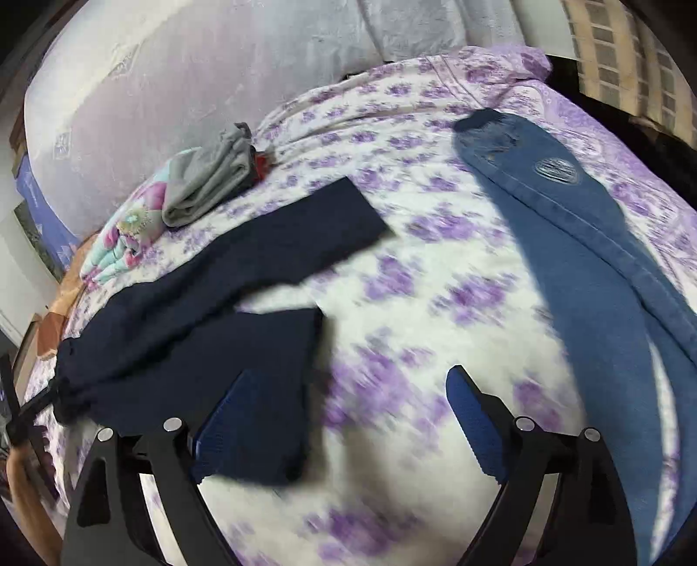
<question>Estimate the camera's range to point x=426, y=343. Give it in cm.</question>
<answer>Roughly 17.1 cm from the viewpoint.</answer>
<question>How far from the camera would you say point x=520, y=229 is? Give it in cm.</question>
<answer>That's 20.1 cm.</answer>
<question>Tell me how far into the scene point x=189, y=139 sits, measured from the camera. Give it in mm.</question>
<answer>I'd estimate 634 mm.</answer>
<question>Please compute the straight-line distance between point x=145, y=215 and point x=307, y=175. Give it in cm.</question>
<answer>I get 39.6 cm.</answer>
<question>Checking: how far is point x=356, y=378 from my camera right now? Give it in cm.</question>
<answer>Estimated at 17.1 cm.</answer>
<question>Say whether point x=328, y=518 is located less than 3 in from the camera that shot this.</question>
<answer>No.</answer>
